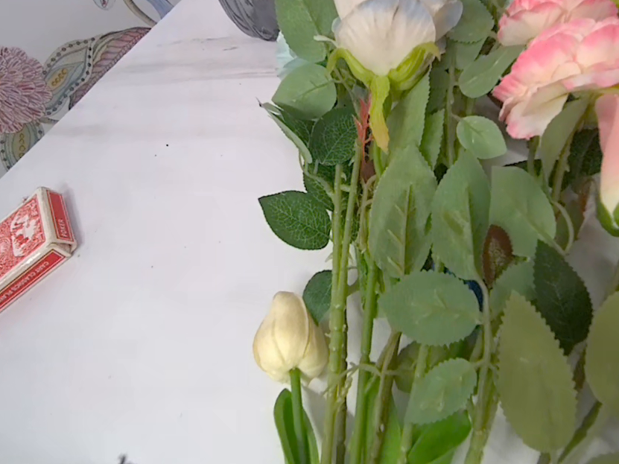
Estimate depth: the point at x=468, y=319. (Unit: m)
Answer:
About 0.200m from the camera.
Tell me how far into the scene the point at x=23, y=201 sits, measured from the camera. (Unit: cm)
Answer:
43.7cm or so.
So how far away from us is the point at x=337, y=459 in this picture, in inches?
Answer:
Maybe 8.9in.
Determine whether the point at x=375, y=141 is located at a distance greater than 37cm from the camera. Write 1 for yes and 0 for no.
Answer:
0
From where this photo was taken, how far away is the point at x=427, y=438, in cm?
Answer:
Estimated at 21.4cm.
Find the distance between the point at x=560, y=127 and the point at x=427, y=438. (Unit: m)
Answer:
Around 0.140m, point to point.
